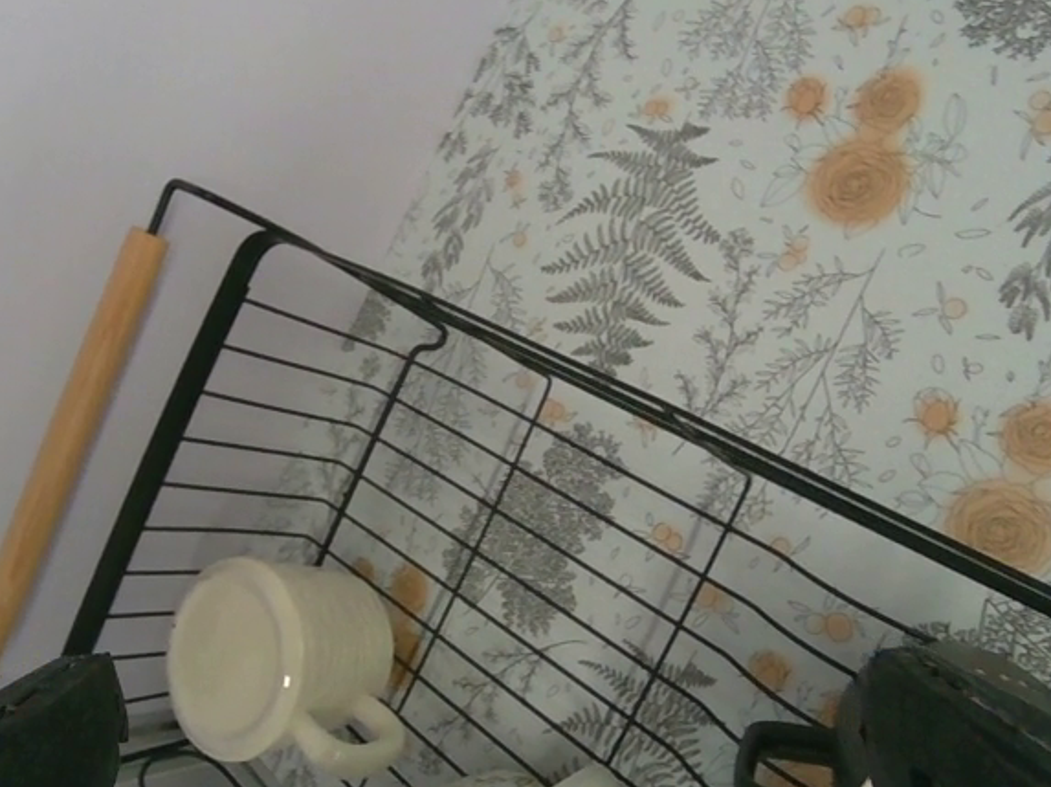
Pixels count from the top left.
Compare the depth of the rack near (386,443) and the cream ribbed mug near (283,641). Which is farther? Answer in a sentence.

Between the cream ribbed mug near (283,641) and the rack near (386,443), the one that lies farther from the camera is the rack.

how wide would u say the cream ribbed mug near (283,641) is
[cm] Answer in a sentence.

The physical width of the cream ribbed mug near (283,641) comes out to 11.9 cm.

